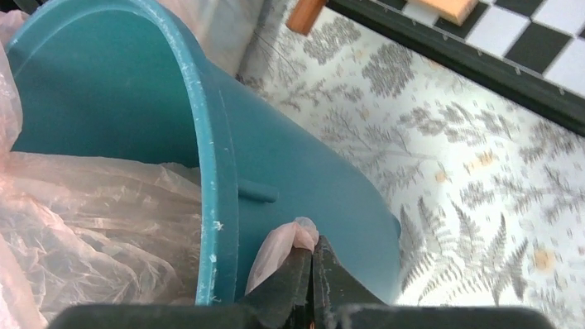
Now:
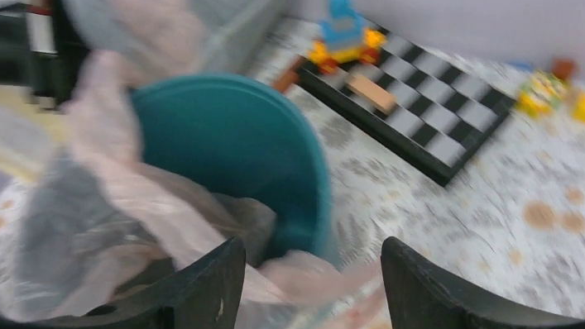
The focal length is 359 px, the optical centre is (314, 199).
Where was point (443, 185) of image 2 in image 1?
[582, 132]
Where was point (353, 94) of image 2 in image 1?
[405, 3]
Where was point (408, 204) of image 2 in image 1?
[514, 174]
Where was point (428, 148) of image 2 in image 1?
[545, 70]
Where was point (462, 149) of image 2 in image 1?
out of view
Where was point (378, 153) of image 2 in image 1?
[457, 92]
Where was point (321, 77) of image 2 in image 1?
out of view
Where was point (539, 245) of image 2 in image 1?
out of view
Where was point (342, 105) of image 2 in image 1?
[388, 23]
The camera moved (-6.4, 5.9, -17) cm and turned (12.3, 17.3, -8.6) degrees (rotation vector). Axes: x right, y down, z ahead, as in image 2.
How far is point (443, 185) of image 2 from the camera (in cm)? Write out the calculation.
In image 1: (582, 132)
Lens distortion: small
With the camera's turn undone = (582, 132) rotated by (-12.3, -17.3, 8.6) degrees = (440, 241)
Disparity in y = 241 - 185 = 56 px
Pixels from centre = 241 - 199 = 42 px
Depth = (focal length * move down - pixels from centre * move ahead) / disparity = (359 * 5.9 - 42 * (-17)) / 56 = (2118.1 - (-714)) / 56 = 2832.1 / 56 = 50.6 cm
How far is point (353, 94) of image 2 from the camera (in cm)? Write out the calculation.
In image 1: (405, 3)
Lens distortion: small
With the camera's turn undone = (405, 3) rotated by (-12.3, -17.3, 8.6) degrees = (311, 105)
Disparity in x = 311 - 353 = -42 px
Pixels from centre = 311 - 314 = -3 px
Depth = (focal length * move right - pixels from centre * move ahead) / disparity = (359 * (-6.4) - (-3) * (-17)) / (-42) = (-2297.6 - 51) / (-42) = -2348.6 / (-42) = 55.9 cm
